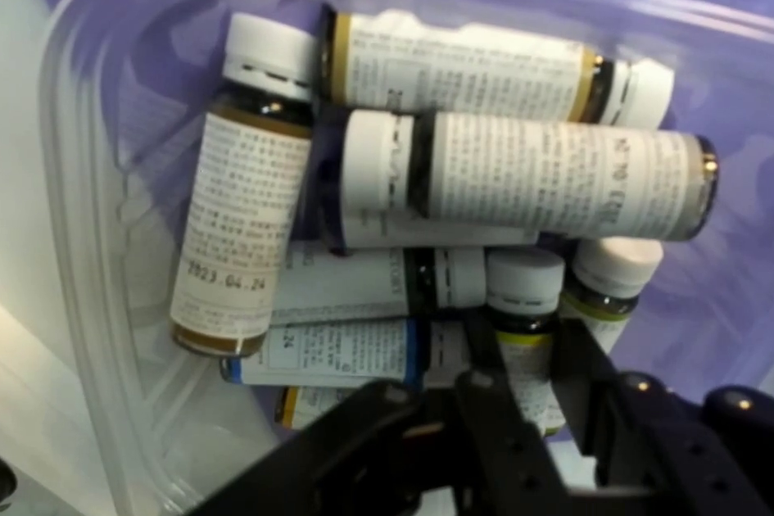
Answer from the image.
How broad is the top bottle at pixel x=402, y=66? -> Approx. 1.7 cm
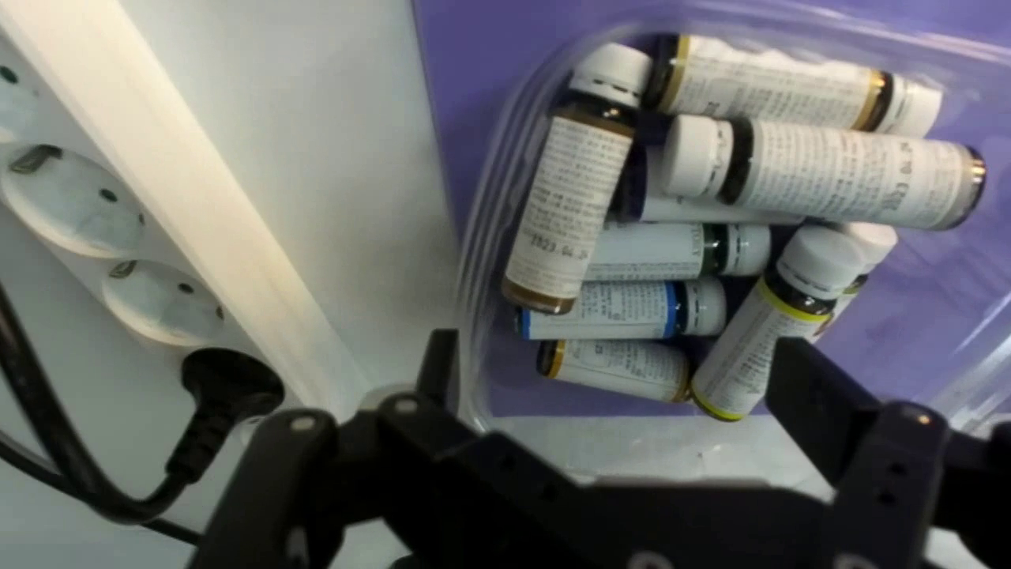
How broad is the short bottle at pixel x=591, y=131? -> Approx. 2.2 cm
